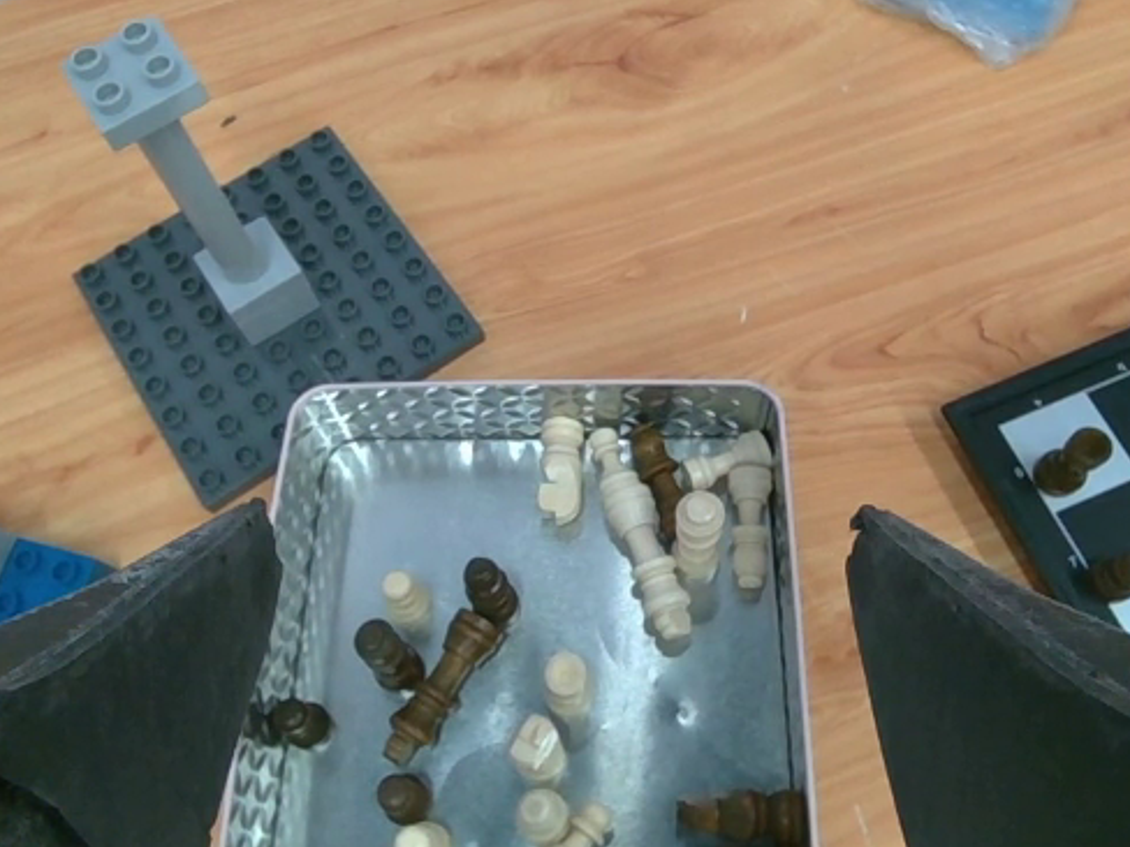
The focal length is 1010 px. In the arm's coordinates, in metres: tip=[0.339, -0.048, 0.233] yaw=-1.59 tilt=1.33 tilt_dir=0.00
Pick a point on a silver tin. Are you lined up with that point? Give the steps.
Silver tin: pixel (406, 482)
Where the gripper would land if it went straight down: (619, 729)
Error right in the picture ≈ -0.081 m
Error up in the picture ≈ 0.091 m
Picture right, in the arm's axes = (cos(yaw), sin(yaw)) = (cos(-1.59), sin(-1.59)) = (-0.019, -1.000)
Picture up, in the arm's axes = (-sin(yaw), cos(yaw)) = (1.000, -0.019)
Move = error right × picture right + error up × picture up = -0.081 × (-0.019, -1.000) + 0.091 × (1.000, -0.019) = (0.093, 0.079) m
Target = tip + move = (0.339, -0.048) + (0.093, 0.079) = (0.432, 0.031) m
Length of the move = √(0.093² + 0.079²) = 0.122 m
Lined up (within 0.02 m)? 0.122 ≥ 0.02, so no
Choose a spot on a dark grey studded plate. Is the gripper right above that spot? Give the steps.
Dark grey studded plate: pixel (392, 327)
Where the gripper would land if it went straight down: (619, 729)
Error right in the picture ≈ -0.090 m
Error up in the picture ≈ 0.155 m
Picture right, in the arm's axes = (cos(yaw), sin(yaw)) = (cos(-1.59), sin(-1.59)) = (-0.019, -1.000)
Picture up, in the arm's axes = (-sin(yaw), cos(yaw)) = (1.000, -0.019)
Move = error right × picture right + error up × picture up = -0.090 × (-0.019, -1.000) + 0.155 × (1.000, -0.019) = (0.157, 0.087) m
Target = tip + move = (0.339, -0.048) + (0.157, 0.087) = (0.496, 0.039) m
Length of the move = √(0.157² + 0.087²) = 0.179 m
Lined up (within 0.02 m)? 0.179 ≥ 0.02, so no
